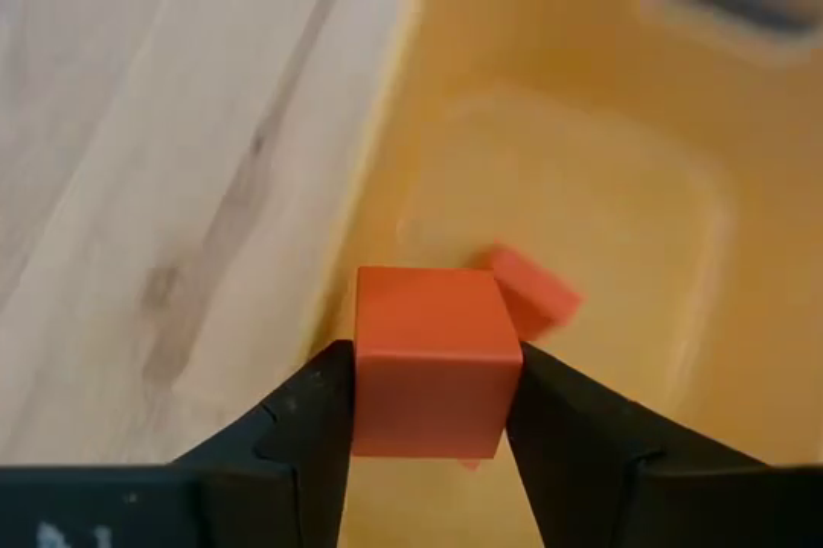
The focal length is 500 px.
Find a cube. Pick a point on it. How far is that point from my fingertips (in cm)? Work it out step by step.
Where the fingertips would meet: at (421, 365), depth ≈ 11.0 cm
Cube: at (438, 347), depth ≈ 8.8 cm
Forward = object depth - fingertip depth = 8.8 - 11.0 = -2.2 cm
Right of the fingertips ≈ 0.1 cm
Down from the fingertips ≈ -0.7 cm
Straight-line distance = √(forward² + right² + down²) = √((-2.2)² + 0.1² + (-0.7)²) = 2.3 cm
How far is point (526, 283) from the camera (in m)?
0.17
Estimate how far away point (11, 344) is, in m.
0.15
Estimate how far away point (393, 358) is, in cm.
8.7
